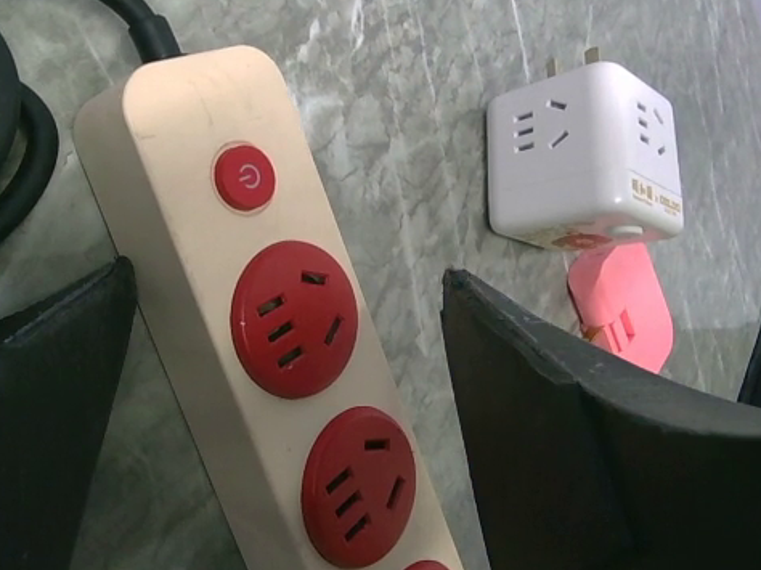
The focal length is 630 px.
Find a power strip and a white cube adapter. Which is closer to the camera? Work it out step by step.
Power strip: pixel (193, 151), depth ≈ 13.5 cm
White cube adapter: pixel (581, 140), depth ≈ 22.3 cm
Compare the depths: 13.5 < 22.3
Closer to the camera: power strip
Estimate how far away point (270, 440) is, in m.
0.138
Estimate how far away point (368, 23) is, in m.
0.228
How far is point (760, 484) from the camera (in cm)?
4.8
